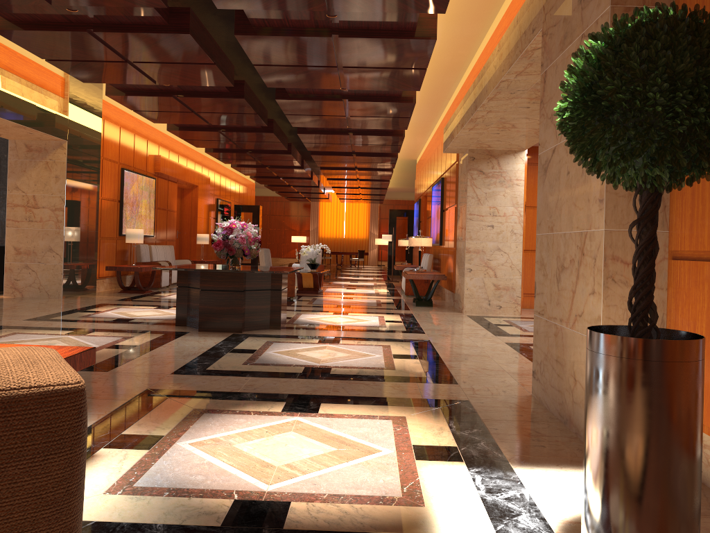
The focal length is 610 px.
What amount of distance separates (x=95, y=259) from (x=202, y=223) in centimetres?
731

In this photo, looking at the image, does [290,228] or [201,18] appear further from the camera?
[290,228]

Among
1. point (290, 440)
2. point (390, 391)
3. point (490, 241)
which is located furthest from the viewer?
point (490, 241)

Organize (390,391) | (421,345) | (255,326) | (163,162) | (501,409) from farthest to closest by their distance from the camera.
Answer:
(163,162)
(255,326)
(421,345)
(390,391)
(501,409)

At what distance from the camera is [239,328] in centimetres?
724

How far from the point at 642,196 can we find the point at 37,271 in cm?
1072

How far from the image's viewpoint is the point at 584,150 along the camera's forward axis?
7.60 ft

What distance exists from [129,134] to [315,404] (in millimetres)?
11077

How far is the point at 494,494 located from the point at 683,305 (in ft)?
4.39

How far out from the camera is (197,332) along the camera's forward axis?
23.7 ft

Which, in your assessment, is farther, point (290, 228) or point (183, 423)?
point (290, 228)

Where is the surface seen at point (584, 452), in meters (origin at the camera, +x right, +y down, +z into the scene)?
(0.85, 0.78, 2.28)

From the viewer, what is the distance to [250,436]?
3393mm

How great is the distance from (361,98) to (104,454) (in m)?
7.30

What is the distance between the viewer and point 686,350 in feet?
6.75

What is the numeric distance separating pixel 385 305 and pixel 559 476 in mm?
8229

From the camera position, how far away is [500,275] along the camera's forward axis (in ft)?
33.5

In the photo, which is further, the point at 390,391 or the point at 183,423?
the point at 390,391

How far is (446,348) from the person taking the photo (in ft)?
21.7

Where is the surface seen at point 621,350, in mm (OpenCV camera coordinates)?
(913, 370, 2105)

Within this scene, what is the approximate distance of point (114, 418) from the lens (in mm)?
3659

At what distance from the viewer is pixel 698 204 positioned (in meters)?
2.94

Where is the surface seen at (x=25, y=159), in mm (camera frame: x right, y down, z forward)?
(-5745, -1438, 10705)
